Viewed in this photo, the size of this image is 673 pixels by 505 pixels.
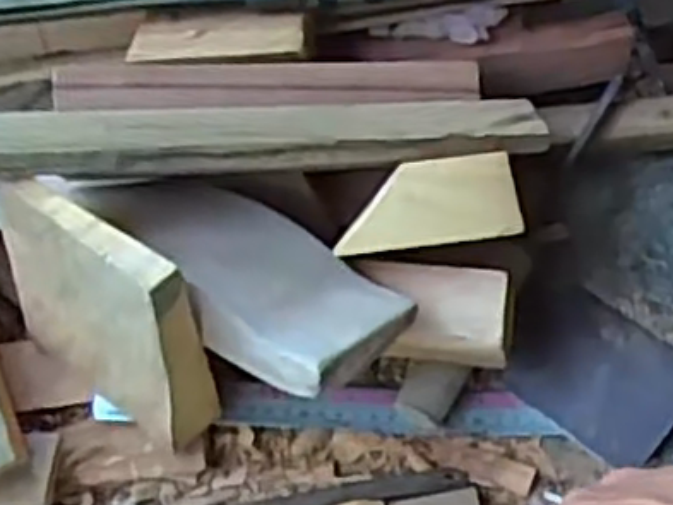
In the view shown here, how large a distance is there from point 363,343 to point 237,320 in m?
0.064

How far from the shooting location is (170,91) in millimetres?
585

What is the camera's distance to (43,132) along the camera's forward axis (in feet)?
1.796

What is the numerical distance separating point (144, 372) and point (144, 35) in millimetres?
201

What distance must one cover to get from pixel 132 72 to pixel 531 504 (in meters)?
0.319

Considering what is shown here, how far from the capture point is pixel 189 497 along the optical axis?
2.004 feet

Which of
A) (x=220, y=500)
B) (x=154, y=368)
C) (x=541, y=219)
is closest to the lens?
(x=154, y=368)

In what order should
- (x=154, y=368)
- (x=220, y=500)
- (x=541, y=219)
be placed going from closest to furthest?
(x=154, y=368)
(x=220, y=500)
(x=541, y=219)

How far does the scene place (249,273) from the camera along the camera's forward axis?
1.858 ft

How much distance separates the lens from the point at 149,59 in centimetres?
62.1

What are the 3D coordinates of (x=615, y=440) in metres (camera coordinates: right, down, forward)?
(0.157, 0.106, 0.601)

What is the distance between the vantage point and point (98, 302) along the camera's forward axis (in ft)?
1.777

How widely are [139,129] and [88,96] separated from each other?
38 mm

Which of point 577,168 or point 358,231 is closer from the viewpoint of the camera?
point 358,231

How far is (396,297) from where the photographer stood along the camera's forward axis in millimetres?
566

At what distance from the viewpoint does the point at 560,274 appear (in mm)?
658

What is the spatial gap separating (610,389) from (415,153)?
0.176m

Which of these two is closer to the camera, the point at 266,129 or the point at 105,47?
the point at 266,129

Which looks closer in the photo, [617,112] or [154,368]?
[154,368]

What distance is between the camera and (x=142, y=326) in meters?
0.525

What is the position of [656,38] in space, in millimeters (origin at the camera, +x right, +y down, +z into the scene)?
(458, -307, 1500)

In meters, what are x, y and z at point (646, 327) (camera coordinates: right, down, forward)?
(0.187, 0.046, 0.641)
